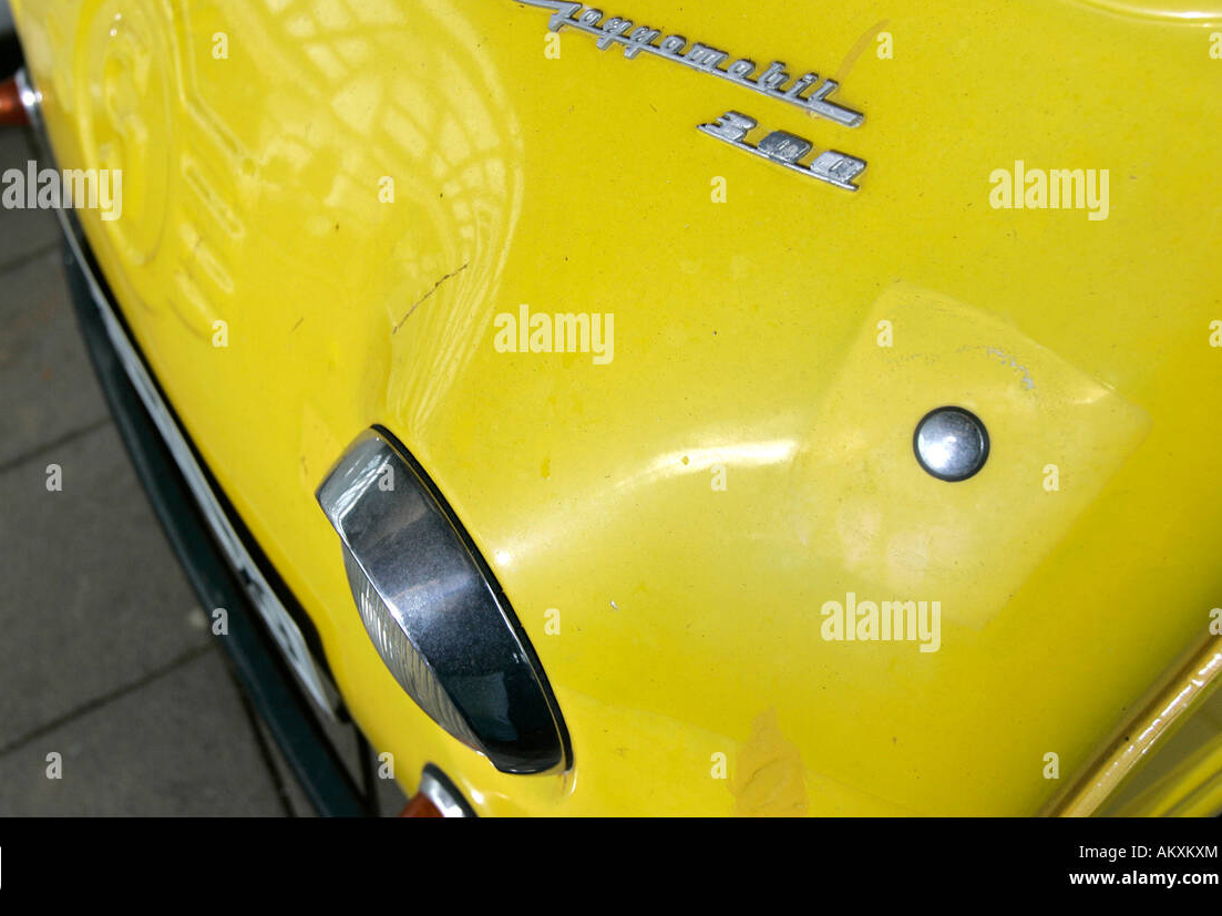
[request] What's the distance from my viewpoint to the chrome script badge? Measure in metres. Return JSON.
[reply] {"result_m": 0.692}
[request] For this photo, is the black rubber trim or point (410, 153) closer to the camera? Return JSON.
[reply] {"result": "point (410, 153)"}
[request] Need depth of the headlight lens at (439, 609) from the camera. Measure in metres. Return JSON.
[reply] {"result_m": 0.665}
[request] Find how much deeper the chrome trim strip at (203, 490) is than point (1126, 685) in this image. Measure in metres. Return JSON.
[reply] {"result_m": 0.256}
